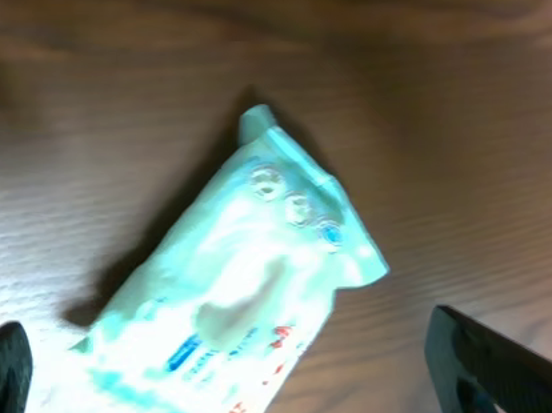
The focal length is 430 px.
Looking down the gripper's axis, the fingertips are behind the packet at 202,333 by 51 mm.
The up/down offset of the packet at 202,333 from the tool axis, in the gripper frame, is 41 mm down.
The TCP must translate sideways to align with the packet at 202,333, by 6 mm to the left.
